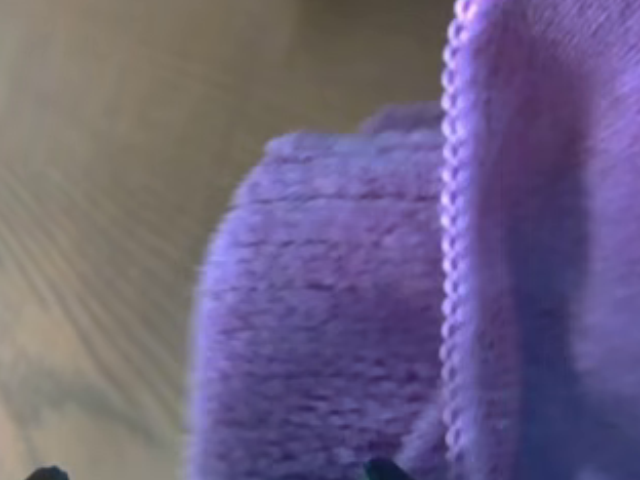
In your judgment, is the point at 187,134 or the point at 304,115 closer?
the point at 304,115

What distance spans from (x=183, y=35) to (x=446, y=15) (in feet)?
0.345

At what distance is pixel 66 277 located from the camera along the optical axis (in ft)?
0.824

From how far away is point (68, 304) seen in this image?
0.246m

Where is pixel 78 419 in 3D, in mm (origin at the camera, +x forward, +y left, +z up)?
(226, 86, -65)

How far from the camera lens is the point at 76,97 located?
0.278 meters

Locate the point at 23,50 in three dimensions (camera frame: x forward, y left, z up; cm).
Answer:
(32.2, 15.1, 9.7)

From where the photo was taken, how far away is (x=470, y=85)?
9.0 cm

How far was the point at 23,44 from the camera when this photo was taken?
324mm

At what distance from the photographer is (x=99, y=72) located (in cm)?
27.0

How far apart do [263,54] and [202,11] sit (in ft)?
0.137

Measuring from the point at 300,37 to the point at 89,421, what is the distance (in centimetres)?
14.6

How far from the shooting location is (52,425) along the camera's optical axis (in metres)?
0.235

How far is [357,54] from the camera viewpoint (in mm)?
189

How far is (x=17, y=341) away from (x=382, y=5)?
0.638 feet

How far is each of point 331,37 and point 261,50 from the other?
1.07 inches

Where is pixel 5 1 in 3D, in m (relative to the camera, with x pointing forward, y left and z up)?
(0.352, 0.175, 0.134)

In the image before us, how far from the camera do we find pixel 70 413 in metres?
0.229

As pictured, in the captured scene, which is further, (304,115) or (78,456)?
(78,456)

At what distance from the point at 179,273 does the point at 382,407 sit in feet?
0.381

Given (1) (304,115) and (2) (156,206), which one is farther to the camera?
(2) (156,206)
